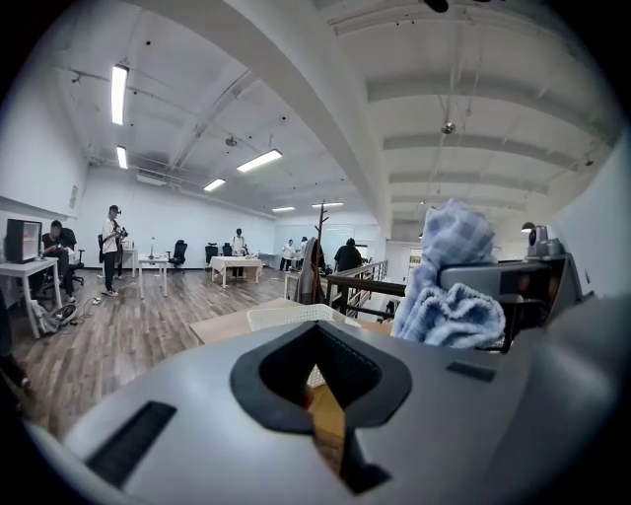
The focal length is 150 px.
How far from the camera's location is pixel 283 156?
351.3 centimetres

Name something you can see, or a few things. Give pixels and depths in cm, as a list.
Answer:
- basket [296, 316]: 61.0 cm

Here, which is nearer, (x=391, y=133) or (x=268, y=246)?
(x=391, y=133)

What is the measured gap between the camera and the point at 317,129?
0.952m

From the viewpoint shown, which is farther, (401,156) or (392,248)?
(392,248)

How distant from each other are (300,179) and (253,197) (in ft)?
7.954

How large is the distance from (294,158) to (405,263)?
6.108 meters

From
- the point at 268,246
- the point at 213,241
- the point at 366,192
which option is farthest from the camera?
the point at 268,246

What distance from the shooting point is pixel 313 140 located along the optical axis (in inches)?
113.46

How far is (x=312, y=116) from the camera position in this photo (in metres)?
0.823

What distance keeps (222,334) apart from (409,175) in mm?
5365

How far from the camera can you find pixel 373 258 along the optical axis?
5.623 m

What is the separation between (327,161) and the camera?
12.118 ft

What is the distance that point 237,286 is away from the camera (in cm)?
369.5

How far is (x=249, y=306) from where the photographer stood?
2662mm

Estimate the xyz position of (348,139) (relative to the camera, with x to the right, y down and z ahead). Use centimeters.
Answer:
(27.8, -94.7, 107.7)

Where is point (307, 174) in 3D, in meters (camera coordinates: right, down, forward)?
(-0.278, -2.453, 4.433)

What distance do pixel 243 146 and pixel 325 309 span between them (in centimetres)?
406.9
